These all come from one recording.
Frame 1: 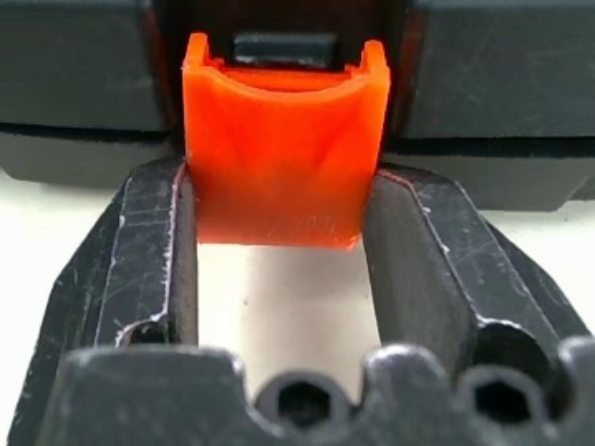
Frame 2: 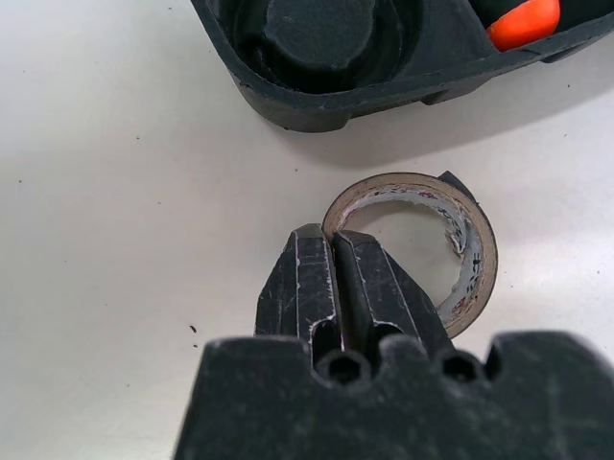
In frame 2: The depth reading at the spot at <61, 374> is 5 inches.
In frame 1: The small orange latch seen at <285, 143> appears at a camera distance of 3 inches.
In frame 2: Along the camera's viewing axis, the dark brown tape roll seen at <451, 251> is 5 inches out.
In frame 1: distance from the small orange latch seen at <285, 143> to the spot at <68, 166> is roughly 2 inches
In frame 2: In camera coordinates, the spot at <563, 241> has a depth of 5 inches.
